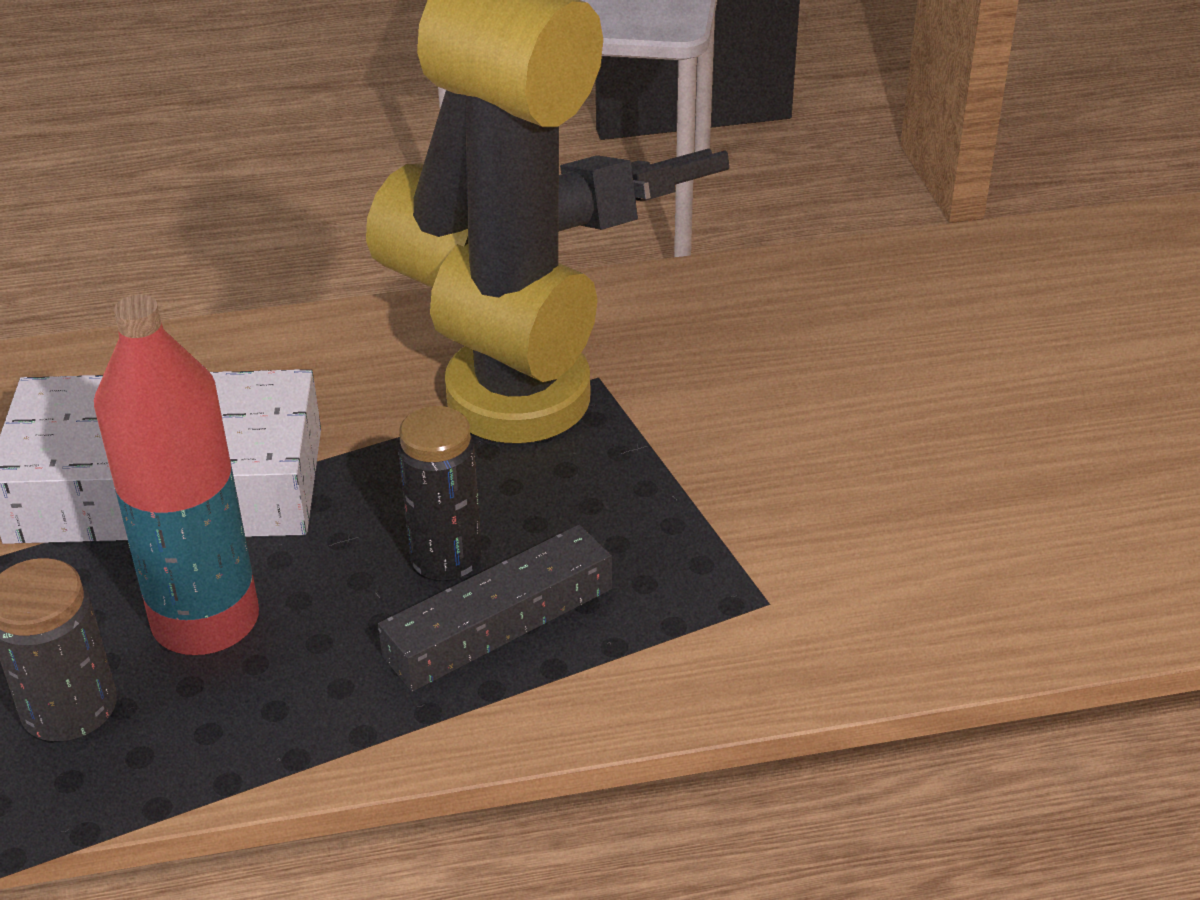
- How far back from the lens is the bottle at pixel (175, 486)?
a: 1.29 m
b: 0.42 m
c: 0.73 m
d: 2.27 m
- a: 1.29 m
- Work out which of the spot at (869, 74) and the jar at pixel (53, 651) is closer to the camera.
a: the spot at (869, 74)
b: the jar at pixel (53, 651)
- b: the jar at pixel (53, 651)
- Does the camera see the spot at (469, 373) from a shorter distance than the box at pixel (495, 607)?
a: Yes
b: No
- b: No
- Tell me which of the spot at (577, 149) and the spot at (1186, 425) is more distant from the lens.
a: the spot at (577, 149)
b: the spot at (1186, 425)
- a: the spot at (577, 149)
